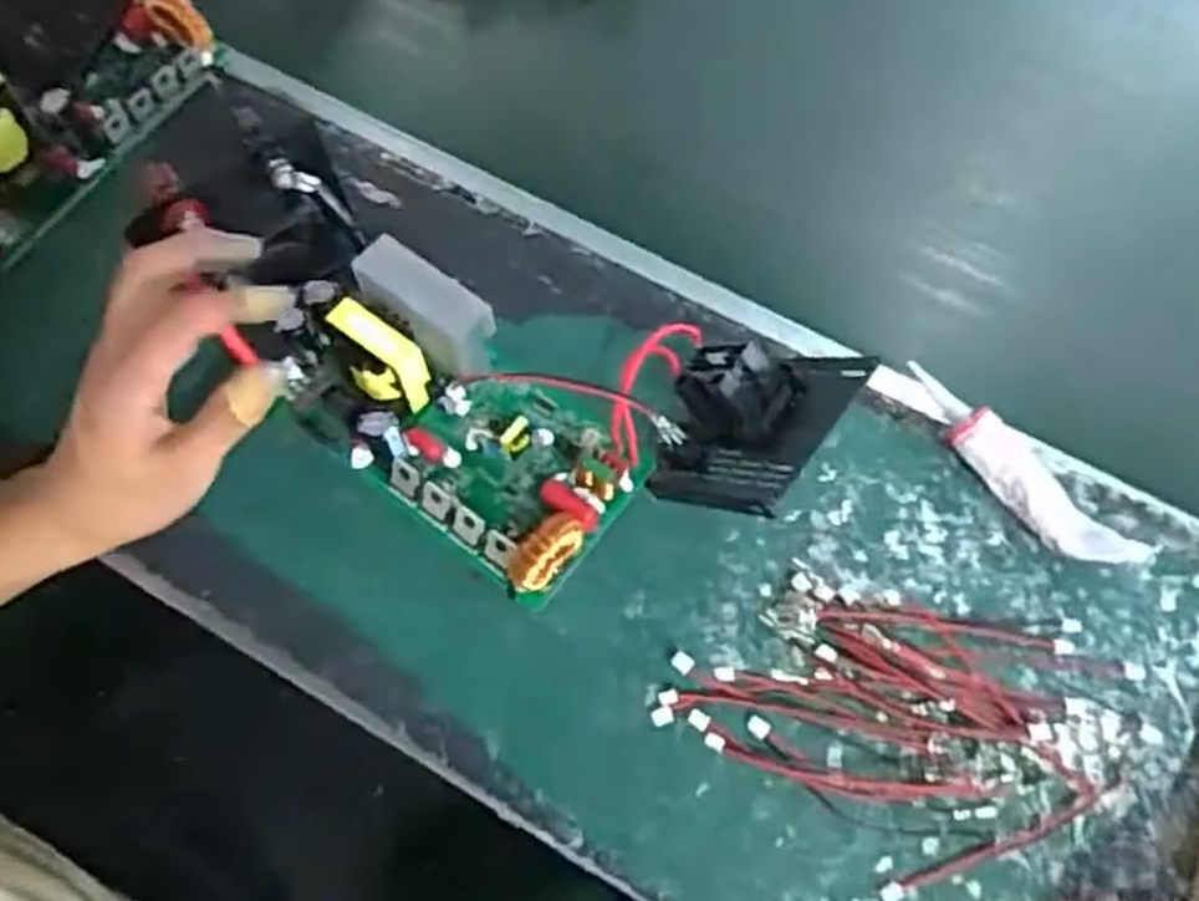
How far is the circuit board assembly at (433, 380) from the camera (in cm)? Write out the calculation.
Edge pixels: (129, 228), (784, 496)
Real size: about 34.3 cm
Size in pixels = sqrt((784 - 129)^2 + (496 - 228)^2) = 708 px
Focal length: about 950 px
Distance from the camera = focal length * real size / size in pixels = 950 * 34.3 / 708 = 46.0 cm
